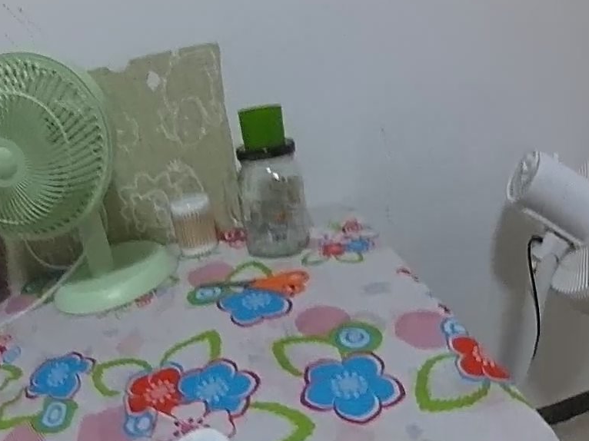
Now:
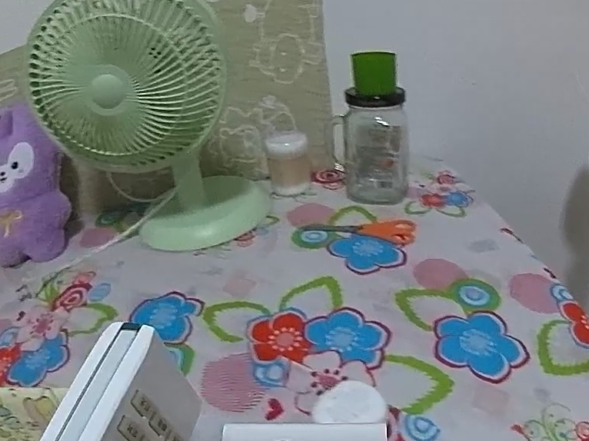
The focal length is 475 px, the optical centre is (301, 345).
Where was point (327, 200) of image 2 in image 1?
[229, 257]
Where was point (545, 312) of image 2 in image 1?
[431, 348]
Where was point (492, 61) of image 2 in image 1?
[397, 104]
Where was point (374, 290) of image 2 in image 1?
[253, 341]
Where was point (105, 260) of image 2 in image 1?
[23, 324]
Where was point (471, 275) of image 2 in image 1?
[356, 318]
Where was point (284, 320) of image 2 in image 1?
[162, 374]
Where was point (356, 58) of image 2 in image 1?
[243, 114]
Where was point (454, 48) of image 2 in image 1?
[355, 95]
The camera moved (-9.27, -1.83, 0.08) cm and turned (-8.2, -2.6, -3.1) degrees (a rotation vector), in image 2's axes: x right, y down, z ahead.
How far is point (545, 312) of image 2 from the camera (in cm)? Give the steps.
In image 1: (431, 348)
Lens distortion: too large to triangulate
Depth ≈ 39.9 cm
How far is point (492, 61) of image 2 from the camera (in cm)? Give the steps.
In image 1: (397, 104)
Lens distortion: too large to triangulate
Depth ≈ 58.2 cm
